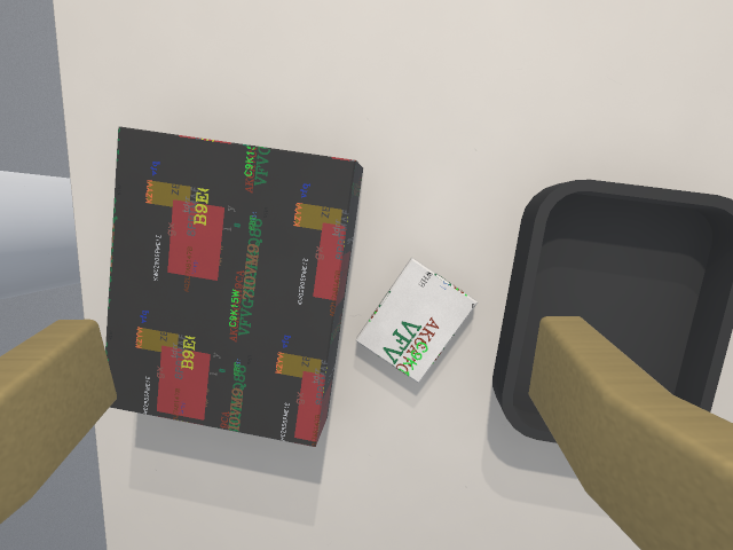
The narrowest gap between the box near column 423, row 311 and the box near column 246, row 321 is 1 centimetre.
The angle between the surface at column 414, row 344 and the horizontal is 0°.
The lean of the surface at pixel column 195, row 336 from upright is 90°.
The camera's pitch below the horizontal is 80°.
